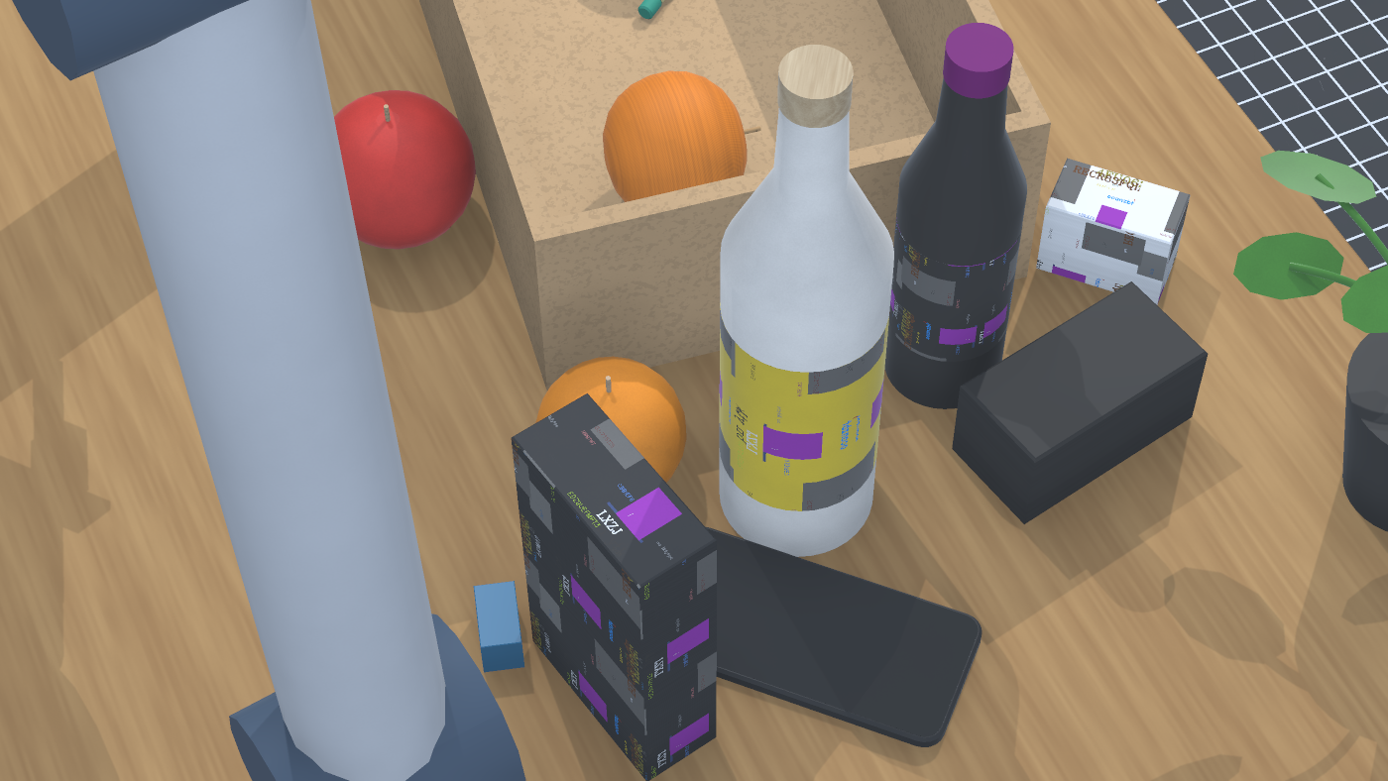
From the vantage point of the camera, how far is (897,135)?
1.425m

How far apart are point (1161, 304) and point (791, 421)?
275mm

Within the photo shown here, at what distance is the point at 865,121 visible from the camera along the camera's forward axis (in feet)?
4.695

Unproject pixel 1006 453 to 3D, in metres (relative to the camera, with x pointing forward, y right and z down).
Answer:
(1.254, 0.150, 0.030)

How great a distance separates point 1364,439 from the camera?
1.225 metres

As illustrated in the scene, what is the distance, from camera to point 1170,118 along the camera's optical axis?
4.708 feet

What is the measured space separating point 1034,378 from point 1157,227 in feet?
0.396

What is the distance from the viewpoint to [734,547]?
126.1cm

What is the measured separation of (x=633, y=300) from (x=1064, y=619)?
0.857 ft

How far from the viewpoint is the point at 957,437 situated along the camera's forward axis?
1.291 metres

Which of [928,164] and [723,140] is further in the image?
[723,140]

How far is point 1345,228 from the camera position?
219.5 centimetres

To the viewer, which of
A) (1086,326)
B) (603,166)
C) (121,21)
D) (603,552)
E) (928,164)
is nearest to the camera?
(121,21)

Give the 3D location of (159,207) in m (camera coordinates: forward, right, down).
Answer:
(0.794, -0.163, -0.056)

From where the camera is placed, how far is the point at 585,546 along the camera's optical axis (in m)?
1.093

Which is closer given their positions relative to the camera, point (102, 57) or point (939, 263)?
point (102, 57)

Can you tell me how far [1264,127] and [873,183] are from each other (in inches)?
42.53
